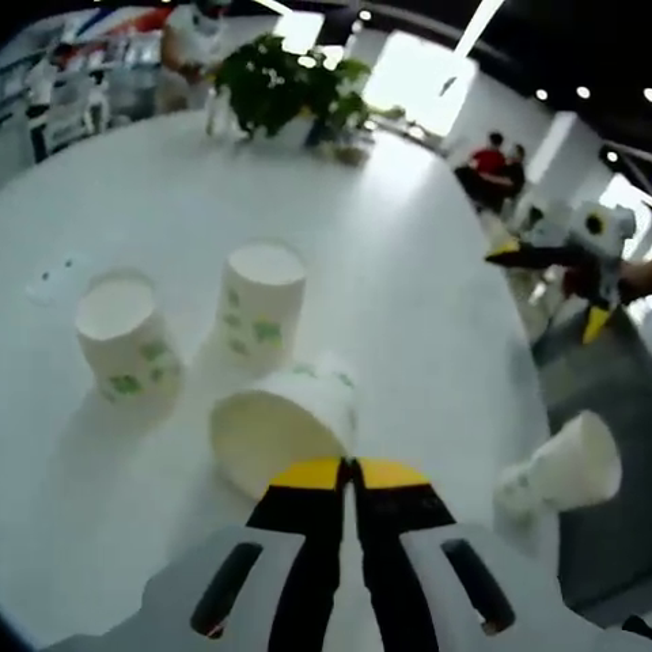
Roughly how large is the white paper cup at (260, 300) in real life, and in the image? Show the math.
Actual span: about 9.0 cm
Endpoints: (250, 368), (270, 240)
Span in the image = sqrt((270 - 250)^2 + (368 - 240)^2) = 130 px
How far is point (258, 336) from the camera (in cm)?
18.0
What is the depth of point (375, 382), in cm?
24.5
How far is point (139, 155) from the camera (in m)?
0.413
